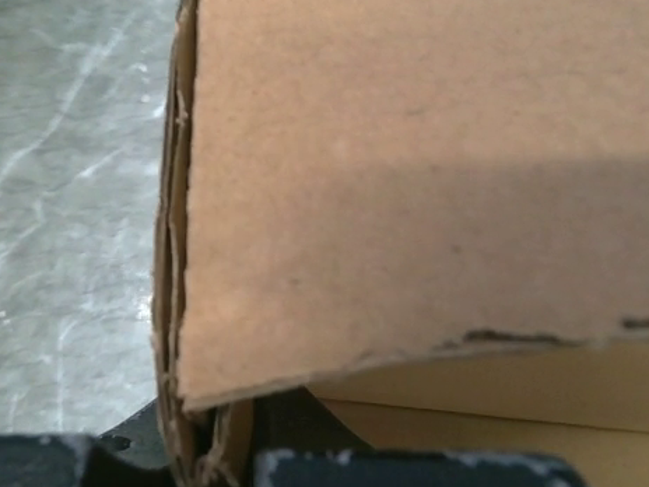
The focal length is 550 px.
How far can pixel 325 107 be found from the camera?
8.0 cm

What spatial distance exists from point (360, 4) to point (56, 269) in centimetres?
20.4

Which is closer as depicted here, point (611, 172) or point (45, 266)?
point (611, 172)

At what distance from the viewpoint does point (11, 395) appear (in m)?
0.23

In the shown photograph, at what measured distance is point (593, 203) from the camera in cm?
7.5

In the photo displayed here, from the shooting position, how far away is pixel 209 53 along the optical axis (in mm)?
84

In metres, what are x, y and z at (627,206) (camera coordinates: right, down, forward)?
(0.039, -0.005, 0.075)

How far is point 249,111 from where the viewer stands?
0.08 m

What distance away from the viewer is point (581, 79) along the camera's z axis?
0.271 ft

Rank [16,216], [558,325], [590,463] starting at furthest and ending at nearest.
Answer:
[16,216], [590,463], [558,325]

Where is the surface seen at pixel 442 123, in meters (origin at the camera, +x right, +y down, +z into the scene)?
(0.016, -0.017, 0.079)

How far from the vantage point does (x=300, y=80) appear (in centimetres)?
8.1

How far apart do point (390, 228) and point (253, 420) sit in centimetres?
3.8

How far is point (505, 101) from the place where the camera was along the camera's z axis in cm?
8.1

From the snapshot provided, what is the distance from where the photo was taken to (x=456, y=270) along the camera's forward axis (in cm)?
7.1

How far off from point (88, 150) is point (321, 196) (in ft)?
0.70

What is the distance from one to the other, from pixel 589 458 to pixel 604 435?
1.1 cm

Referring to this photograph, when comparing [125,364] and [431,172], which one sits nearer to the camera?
[431,172]

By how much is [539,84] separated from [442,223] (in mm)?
26

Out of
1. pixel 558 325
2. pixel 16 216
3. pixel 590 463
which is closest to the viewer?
pixel 558 325

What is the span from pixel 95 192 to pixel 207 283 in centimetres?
20.0

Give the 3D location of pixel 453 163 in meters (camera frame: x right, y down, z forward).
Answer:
(0.017, -0.011, 0.077)

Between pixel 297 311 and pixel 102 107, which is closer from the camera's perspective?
pixel 297 311
